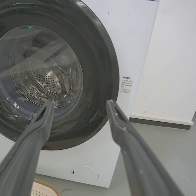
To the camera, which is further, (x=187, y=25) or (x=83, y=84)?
(x=187, y=25)

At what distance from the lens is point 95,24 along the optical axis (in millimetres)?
300

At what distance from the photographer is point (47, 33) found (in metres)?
0.349

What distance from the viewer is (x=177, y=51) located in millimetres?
911

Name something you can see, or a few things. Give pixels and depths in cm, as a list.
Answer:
- white wall panel (177,68): 95.6 cm

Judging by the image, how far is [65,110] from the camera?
0.449 m

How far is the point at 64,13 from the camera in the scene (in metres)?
0.299

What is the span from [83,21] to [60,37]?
77 mm

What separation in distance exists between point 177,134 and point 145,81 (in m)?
0.466

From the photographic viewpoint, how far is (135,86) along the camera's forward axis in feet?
1.316

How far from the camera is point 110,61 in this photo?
33.2cm

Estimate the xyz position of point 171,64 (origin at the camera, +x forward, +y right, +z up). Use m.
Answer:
(0.945, 0.477, 0.219)

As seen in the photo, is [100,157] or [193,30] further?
[193,30]

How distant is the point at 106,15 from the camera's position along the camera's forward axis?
330mm

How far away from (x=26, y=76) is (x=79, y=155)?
1.188 feet

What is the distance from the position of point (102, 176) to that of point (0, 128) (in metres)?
0.449

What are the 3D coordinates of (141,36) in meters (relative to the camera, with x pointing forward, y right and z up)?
(0.349, 0.106, 0.152)

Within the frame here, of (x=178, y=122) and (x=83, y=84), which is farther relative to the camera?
(x=178, y=122)
